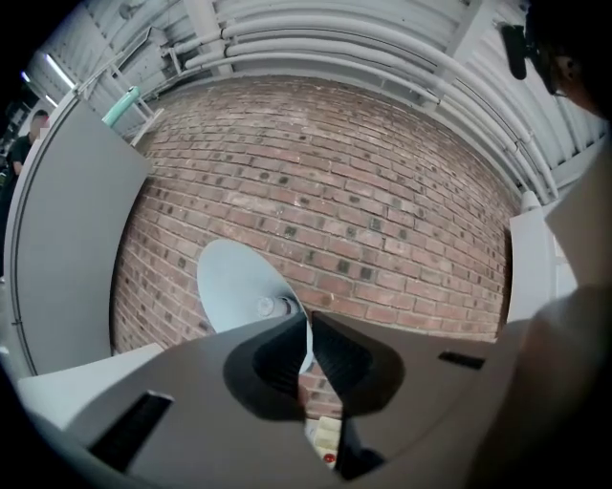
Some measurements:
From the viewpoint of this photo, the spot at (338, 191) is 49.0 cm away.
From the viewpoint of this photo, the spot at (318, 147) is 52.9 cm away.
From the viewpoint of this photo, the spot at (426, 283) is 43.0 cm away.
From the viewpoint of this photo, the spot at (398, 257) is 44.8 cm away.
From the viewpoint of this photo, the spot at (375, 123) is 57.6 cm away.
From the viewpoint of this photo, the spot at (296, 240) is 45.5 cm away.
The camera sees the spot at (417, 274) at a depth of 43.6 cm.
